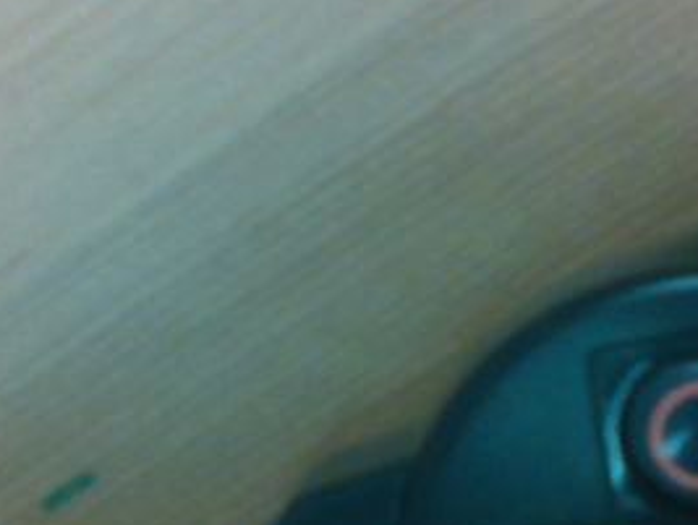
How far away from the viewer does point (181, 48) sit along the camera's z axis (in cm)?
14.7

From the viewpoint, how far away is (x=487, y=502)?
11.3 cm

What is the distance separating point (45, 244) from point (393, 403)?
0.035 metres

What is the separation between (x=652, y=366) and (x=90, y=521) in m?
0.061

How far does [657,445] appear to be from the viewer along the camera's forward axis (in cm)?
10.8

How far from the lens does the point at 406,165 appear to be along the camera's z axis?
0.483ft

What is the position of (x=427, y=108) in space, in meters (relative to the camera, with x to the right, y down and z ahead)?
(0.007, -0.014, 0.147)

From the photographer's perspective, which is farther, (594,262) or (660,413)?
(594,262)

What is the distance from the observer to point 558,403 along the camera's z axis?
4.40 inches

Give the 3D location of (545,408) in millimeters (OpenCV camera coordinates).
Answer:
(14, 10, 112)

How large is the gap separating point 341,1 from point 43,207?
0.033 m

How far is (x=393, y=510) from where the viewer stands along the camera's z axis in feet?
0.402

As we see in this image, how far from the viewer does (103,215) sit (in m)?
0.147

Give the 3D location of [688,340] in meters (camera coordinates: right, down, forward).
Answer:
(0.023, 0.005, 0.109)

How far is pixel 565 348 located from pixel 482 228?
3.7 cm

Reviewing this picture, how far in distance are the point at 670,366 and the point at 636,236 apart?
0.040 m

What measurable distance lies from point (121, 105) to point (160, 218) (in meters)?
0.011

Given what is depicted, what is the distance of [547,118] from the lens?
147 millimetres

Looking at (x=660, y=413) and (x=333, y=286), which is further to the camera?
(x=333, y=286)

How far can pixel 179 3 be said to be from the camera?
0.147 m
